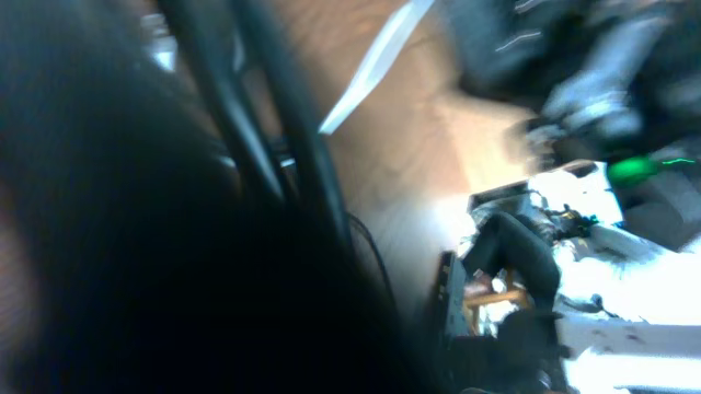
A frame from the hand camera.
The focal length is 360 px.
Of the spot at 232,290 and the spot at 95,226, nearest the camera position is the spot at 95,226.
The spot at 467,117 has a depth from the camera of 34.4 inches.
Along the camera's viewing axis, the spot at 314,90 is 17.2 inches out.
